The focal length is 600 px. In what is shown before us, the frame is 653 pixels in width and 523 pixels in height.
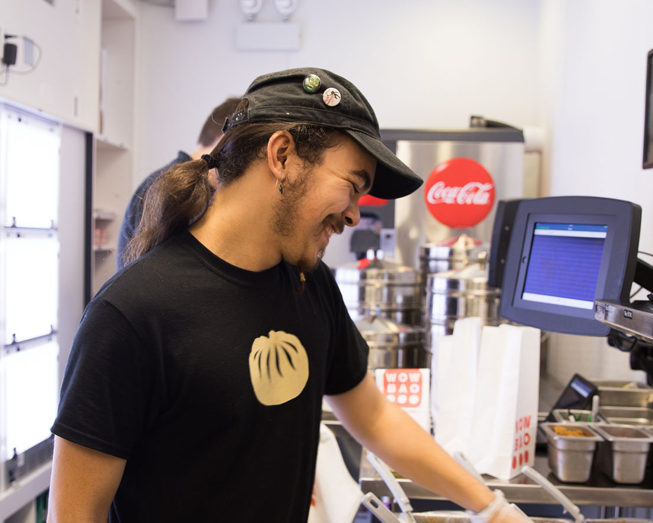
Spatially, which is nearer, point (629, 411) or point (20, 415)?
point (629, 411)

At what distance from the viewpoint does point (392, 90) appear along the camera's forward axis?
185 inches

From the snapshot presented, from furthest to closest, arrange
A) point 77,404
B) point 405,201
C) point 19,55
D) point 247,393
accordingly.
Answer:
1. point 405,201
2. point 19,55
3. point 247,393
4. point 77,404

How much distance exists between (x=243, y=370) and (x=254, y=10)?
428 centimetres

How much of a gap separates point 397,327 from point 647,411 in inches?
41.1

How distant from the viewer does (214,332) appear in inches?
38.1

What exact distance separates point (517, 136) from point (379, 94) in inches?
50.0

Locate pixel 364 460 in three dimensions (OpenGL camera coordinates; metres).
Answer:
(0.11, -0.57, -1.74)

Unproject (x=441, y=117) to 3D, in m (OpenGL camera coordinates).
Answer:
(0.89, 1.12, -4.67)

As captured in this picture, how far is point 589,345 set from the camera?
9.07 ft

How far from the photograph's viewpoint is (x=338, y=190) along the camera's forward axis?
102 cm

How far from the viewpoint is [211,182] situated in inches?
43.6

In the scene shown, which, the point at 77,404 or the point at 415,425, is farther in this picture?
the point at 415,425

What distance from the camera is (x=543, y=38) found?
4328mm

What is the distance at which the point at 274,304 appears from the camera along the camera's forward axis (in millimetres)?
1069

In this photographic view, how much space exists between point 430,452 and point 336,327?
331 millimetres

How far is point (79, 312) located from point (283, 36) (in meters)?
2.55

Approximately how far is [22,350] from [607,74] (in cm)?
301

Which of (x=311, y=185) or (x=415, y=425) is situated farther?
(x=415, y=425)

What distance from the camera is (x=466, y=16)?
464cm

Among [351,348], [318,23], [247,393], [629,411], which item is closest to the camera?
[247,393]

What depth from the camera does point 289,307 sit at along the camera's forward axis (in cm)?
110

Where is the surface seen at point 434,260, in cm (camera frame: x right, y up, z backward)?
(54, 1, -300)
